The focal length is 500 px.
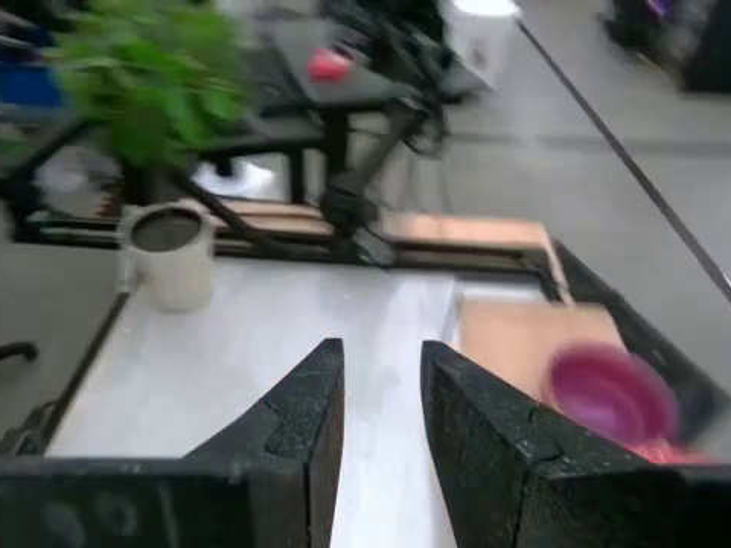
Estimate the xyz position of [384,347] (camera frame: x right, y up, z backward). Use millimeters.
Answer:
(29, -118, -791)

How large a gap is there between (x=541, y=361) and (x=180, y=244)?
21.53 inches

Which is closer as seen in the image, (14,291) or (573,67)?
(14,291)

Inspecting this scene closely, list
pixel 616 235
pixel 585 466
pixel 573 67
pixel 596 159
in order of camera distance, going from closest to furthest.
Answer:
pixel 585 466, pixel 616 235, pixel 596 159, pixel 573 67

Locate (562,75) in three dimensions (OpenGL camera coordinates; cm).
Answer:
(154.2, 156.2, -394.8)

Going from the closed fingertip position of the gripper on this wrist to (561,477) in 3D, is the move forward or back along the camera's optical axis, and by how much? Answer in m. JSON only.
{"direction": "back", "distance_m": 0.057}

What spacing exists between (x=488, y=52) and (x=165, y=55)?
308.0 centimetres

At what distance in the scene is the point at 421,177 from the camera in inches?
103.86

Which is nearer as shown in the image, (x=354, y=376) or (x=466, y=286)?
(x=354, y=376)

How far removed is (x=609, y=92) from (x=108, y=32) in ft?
12.838

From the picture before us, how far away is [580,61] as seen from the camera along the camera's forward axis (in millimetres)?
4129

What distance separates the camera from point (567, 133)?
314.4 centimetres

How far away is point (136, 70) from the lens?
50.3 cm

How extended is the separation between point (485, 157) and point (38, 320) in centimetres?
233.9

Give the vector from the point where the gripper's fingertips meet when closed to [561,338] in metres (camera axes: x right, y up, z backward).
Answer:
(0.241, -0.062, -0.522)

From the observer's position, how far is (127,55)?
19.61 inches

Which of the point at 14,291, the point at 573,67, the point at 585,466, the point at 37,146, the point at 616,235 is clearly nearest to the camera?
the point at 585,466

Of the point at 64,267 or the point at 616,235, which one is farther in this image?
the point at 616,235

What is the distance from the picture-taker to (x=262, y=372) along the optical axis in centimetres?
73.4

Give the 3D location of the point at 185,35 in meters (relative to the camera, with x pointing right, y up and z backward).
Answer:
(-0.195, 0.258, -0.519)

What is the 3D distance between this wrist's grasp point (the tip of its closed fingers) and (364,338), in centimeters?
69.7

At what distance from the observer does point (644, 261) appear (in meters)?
2.234

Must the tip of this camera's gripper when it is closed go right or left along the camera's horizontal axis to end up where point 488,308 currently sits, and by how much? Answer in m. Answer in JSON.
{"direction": "right", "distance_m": 0.157}

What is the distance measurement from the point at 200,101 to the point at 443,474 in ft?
1.780

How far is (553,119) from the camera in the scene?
329.1 cm

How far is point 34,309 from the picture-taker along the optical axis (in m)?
1.811

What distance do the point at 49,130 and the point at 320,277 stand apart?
22.52 inches
